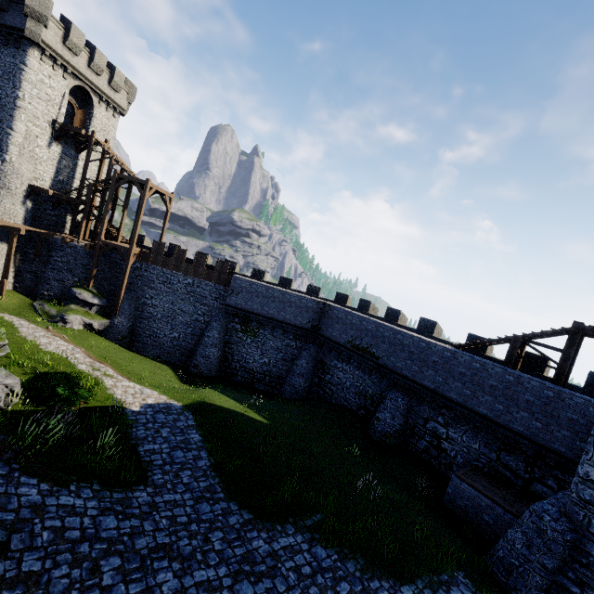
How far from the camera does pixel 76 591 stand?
6219 mm

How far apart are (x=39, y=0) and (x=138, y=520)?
3436 centimetres

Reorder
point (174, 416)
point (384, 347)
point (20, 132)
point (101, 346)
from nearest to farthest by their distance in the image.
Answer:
1. point (174, 416)
2. point (384, 347)
3. point (101, 346)
4. point (20, 132)

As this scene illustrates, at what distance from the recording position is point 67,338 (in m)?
20.3

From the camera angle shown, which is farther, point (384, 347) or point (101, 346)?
point (101, 346)

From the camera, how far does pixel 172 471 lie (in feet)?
35.4

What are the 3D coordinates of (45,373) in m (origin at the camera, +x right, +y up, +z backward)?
(-12.33, -3.75, -14.53)

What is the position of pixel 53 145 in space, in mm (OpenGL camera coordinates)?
(-21661, 13492, -26406)

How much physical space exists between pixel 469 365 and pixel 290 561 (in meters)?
12.4

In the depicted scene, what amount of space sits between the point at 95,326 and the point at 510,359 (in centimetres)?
2947

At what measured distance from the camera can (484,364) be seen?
15.2 metres

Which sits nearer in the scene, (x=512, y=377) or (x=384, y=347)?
(x=512, y=377)

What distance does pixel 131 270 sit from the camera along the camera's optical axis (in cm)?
2659

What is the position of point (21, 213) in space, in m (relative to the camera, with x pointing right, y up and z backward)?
(-22.99, 6.94, -24.81)

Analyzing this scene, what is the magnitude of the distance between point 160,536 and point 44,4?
115 feet

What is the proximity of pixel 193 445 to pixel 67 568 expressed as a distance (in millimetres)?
6050

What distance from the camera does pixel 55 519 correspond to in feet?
23.5

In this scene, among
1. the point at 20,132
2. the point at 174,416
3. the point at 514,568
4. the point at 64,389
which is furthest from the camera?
the point at 20,132

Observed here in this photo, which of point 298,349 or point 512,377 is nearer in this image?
point 512,377

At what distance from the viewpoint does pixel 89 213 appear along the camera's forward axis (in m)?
29.4

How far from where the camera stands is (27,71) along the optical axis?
23.0 meters

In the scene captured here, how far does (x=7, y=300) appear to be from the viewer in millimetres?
23750

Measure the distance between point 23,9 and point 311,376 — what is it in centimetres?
3474
